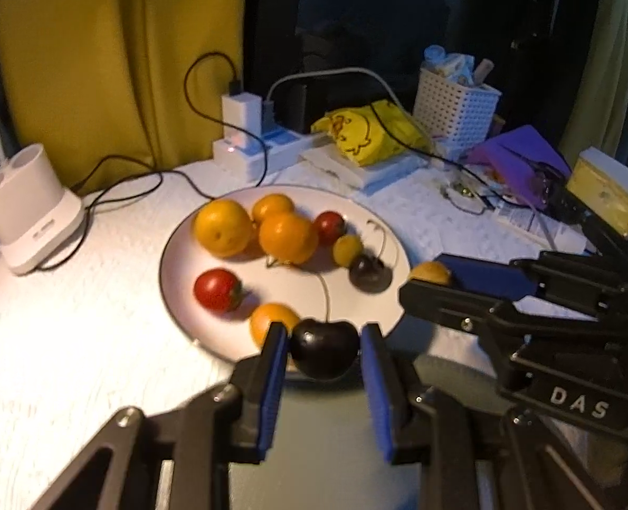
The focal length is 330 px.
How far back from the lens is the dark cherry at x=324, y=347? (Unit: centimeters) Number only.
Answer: 11.5
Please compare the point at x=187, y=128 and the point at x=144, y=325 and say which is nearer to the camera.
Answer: point at x=144, y=325
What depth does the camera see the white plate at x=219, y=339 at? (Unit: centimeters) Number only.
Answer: 18.8
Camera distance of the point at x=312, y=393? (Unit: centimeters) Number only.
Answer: 17.9
